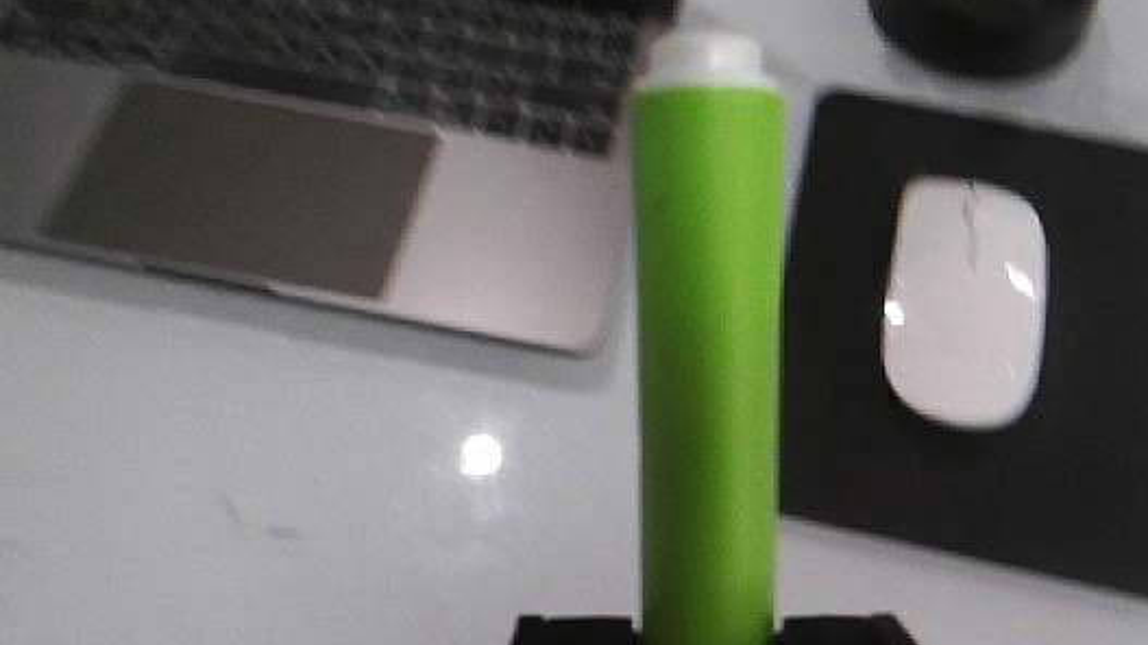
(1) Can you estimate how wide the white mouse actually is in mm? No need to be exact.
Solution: 60 mm
